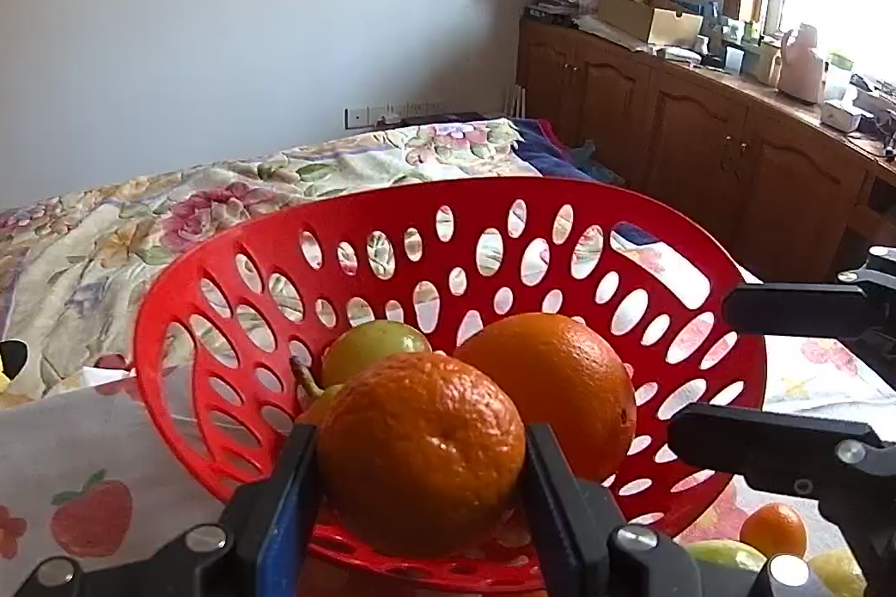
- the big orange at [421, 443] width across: 0.040 m.
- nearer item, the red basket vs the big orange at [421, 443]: The big orange.
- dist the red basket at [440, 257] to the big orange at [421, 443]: 0.211 m.
